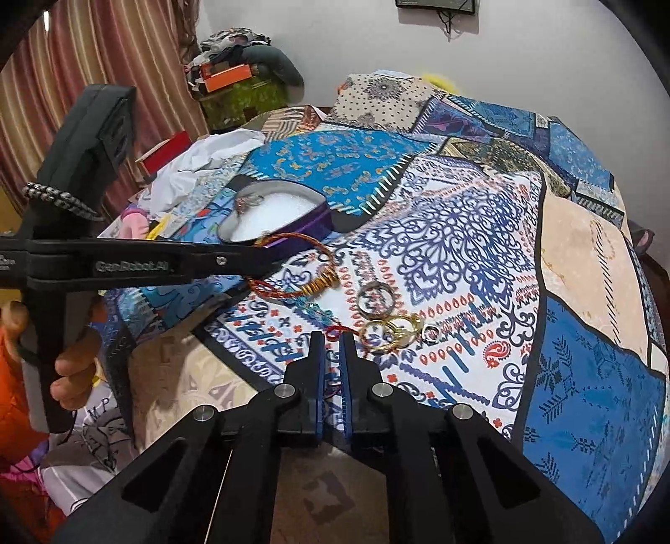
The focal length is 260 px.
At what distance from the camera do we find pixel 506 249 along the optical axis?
153 millimetres

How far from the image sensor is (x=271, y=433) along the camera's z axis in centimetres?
6.2

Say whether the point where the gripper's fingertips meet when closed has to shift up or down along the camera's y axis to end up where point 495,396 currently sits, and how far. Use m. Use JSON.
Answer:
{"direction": "down", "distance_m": 0.020}

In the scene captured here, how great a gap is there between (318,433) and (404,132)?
576 millimetres

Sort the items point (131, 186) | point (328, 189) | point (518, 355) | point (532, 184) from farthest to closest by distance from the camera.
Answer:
point (131, 186), point (328, 189), point (532, 184), point (518, 355)

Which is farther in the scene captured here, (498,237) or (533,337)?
(498,237)

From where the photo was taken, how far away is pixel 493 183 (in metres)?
0.191

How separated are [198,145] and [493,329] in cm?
100.7

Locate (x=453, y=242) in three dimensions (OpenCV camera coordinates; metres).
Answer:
(0.081, -0.022, 0.150)

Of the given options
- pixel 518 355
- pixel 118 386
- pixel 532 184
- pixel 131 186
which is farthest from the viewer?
pixel 131 186

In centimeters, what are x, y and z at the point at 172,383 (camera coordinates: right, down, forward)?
(-9.1, 6.3, 12.5)

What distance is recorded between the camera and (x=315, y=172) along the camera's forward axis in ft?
1.009

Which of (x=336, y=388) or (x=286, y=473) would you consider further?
(x=336, y=388)

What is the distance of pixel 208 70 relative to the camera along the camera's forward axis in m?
1.107

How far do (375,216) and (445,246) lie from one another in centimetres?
10.4

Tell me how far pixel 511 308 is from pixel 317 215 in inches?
6.39

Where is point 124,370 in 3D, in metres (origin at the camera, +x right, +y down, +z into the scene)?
(-0.167, 0.077, 0.155)

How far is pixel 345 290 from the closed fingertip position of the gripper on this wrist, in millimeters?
37

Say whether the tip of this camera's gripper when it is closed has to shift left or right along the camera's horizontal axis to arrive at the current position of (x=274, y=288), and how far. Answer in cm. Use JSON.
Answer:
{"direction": "left", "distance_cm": 3.3}

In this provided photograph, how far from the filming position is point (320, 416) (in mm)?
73

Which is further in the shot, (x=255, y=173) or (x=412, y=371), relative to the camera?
(x=255, y=173)

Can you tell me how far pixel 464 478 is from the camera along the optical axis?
4.3 centimetres

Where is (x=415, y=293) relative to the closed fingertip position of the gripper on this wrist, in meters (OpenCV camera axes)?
(0.049, -0.027, 0.010)

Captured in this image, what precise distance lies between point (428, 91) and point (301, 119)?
0.593 m

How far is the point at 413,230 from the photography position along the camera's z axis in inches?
6.40

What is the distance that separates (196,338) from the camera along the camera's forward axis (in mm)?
130

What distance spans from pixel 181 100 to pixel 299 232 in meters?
1.858
